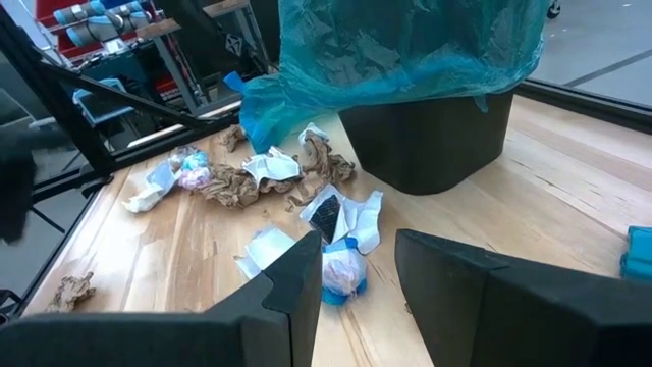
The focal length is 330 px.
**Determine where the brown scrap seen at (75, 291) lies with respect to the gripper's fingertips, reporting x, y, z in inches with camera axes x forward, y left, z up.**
(11.4, 12.5, -4.3)

